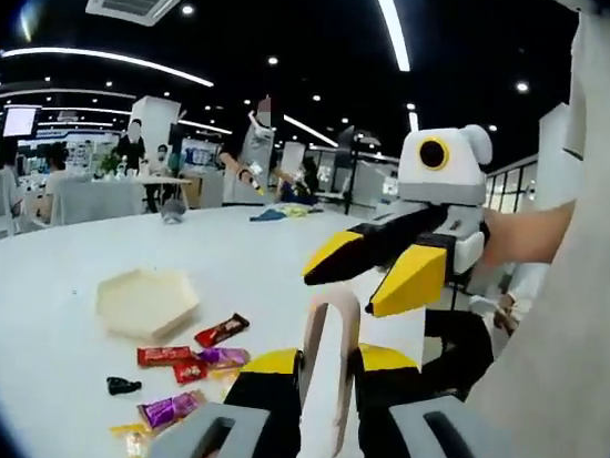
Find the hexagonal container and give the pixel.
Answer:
[148,302]

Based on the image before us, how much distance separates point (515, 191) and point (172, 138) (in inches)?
258.75

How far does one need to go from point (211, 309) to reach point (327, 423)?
285mm

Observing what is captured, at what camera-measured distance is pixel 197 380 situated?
231 mm

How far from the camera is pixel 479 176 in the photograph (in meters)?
0.145

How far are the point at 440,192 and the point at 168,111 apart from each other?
6.019 metres

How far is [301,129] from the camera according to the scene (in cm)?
558.8

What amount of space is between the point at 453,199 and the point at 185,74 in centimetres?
451.8

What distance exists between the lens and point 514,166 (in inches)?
140.03

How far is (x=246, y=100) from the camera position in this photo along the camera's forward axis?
473.5cm

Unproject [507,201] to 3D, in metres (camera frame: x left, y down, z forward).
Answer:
(-4.391, -0.673, 3.704)

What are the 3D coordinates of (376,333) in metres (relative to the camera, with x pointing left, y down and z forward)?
(-0.136, 0.201, 0.406)

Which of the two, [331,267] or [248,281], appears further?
[248,281]

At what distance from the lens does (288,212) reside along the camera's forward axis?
149.2 cm

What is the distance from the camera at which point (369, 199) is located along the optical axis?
555.3 centimetres

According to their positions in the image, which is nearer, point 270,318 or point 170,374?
point 170,374

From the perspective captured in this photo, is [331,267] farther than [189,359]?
No

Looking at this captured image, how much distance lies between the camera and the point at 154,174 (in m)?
3.305

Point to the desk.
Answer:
(39, 298)
